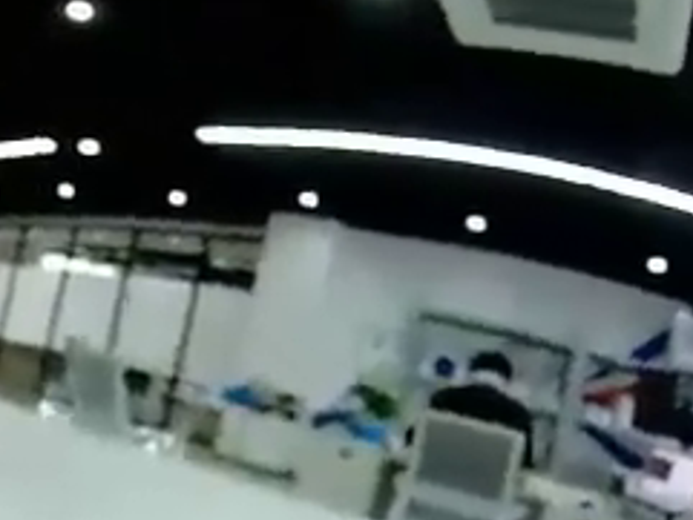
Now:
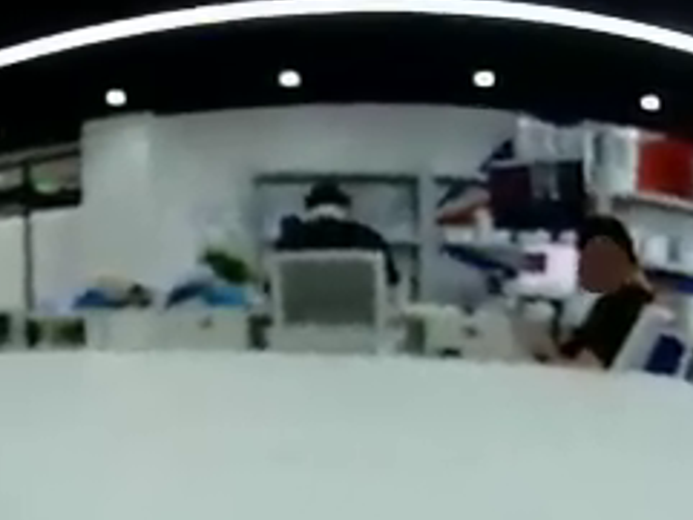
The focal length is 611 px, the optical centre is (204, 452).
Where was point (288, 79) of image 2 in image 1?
[475, 223]
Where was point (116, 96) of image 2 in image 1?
[309, 198]
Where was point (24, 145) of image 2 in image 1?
[210, 218]
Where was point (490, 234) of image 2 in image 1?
[627, 424]
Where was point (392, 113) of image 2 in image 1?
[563, 280]
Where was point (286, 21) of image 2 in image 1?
[484, 171]
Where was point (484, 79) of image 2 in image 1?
[656, 264]
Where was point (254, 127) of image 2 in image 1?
[431, 262]
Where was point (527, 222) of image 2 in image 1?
[664, 428]
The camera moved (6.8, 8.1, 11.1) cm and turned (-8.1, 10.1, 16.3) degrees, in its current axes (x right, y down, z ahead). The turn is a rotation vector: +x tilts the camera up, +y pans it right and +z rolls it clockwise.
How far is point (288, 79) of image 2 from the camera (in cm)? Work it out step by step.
Same point in image 1: (475, 223)
Lens distortion: too large to triangulate
Depth by eye ≈ 423.9 cm
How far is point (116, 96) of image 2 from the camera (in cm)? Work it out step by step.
Same point in image 1: (309, 198)
Lens distortion: too large to triangulate
Depth by eye ≈ 461.6 cm
